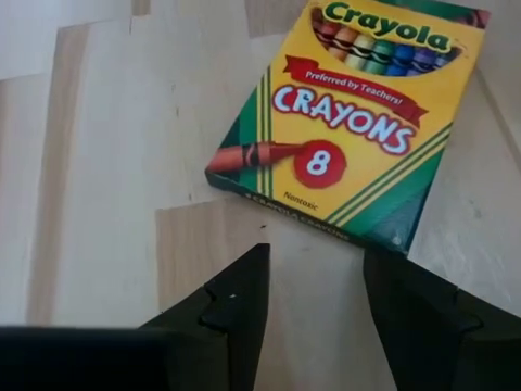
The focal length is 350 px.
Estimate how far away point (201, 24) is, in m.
0.16
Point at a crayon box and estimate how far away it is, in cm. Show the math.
Pixel: (331, 150)
Endpoints: (266, 72), (448, 137)
Size in the image = √((448 - 266)² + (137 - 72)²) = 193 px
Actual size ≈ 7.0 cm
Depth = focal length · actual size / size in the image = 350 · 7.0 / 193 = 12.7 cm
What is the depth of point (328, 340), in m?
0.11
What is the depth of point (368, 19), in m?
0.14
